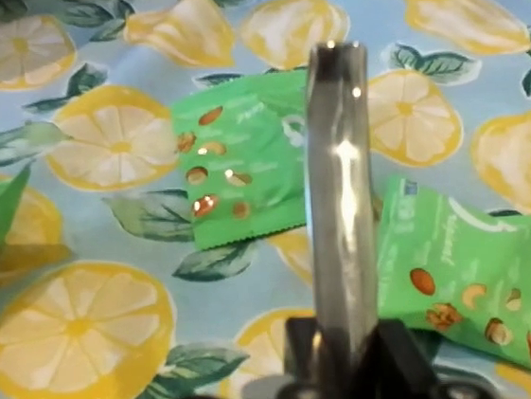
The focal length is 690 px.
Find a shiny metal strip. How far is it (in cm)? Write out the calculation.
Pixel: (341, 172)
Edges: (306, 206), (371, 203)
Apparent span = √((371 - 306)² + (206 - 203)²) = 65 px
Physical span ≈ 1.5 cm
Distance from the camera = focal length · physical span / apparent span = 690 · 1.5 / 65 = 15.9 cm
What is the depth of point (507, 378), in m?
0.276
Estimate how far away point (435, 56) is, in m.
0.424
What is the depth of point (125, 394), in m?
0.273
